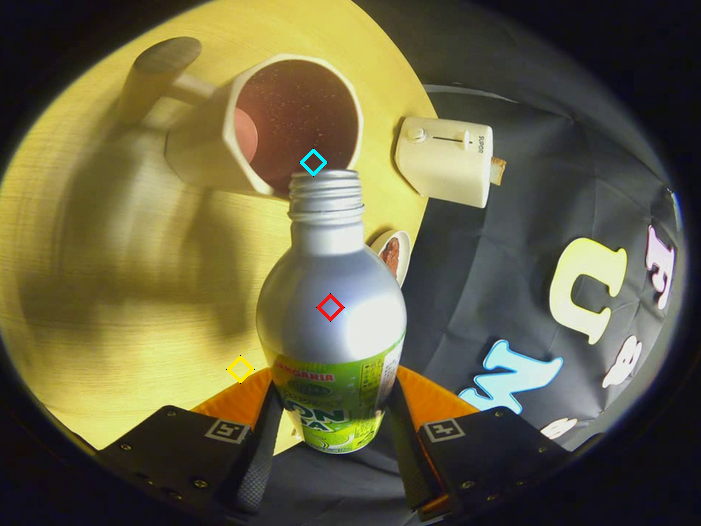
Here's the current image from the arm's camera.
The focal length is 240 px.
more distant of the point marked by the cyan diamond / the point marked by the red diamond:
point marked by the cyan diamond
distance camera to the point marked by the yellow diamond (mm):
276
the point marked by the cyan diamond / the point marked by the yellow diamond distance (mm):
308
